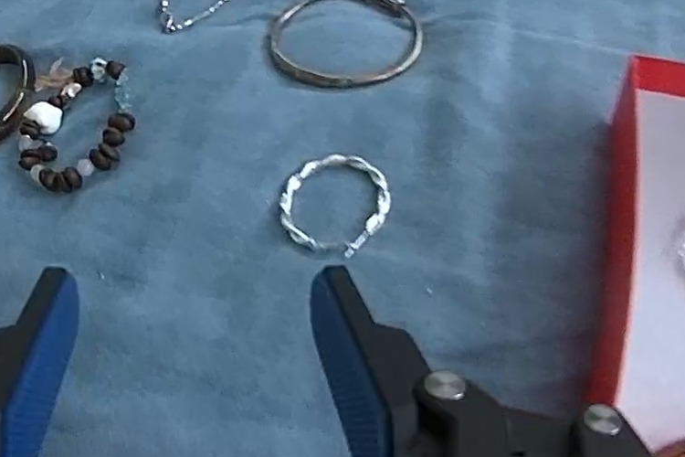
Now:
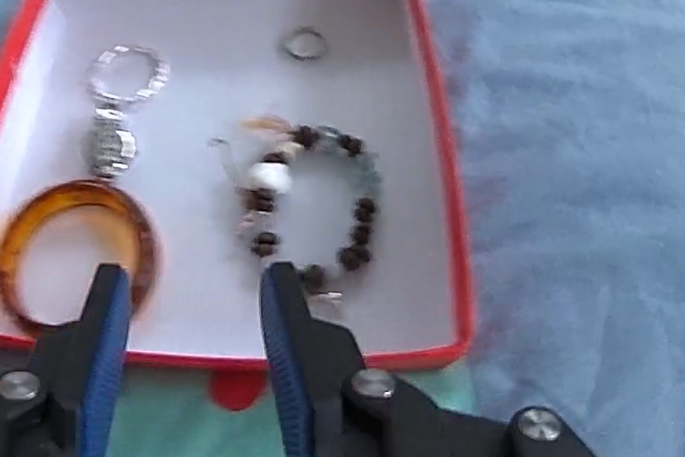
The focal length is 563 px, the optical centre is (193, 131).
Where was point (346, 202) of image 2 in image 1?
out of view
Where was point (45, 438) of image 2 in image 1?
on the gripper
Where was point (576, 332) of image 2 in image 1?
out of view
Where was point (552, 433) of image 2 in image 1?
on the gripper
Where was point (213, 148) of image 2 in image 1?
out of view
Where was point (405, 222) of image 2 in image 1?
out of view
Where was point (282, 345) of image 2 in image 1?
on the gripper
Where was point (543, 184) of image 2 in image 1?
out of view
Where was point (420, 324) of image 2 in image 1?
out of view
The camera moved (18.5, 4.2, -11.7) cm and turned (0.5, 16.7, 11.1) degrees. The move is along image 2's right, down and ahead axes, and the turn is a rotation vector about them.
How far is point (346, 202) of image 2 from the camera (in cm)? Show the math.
Match in image 1: out of view, so can't triangulate
Depth ≈ 22.5 cm
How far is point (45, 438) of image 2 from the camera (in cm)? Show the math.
Match in image 1: it moves with the camera, so can't triangulate
Depth ≈ 7.0 cm
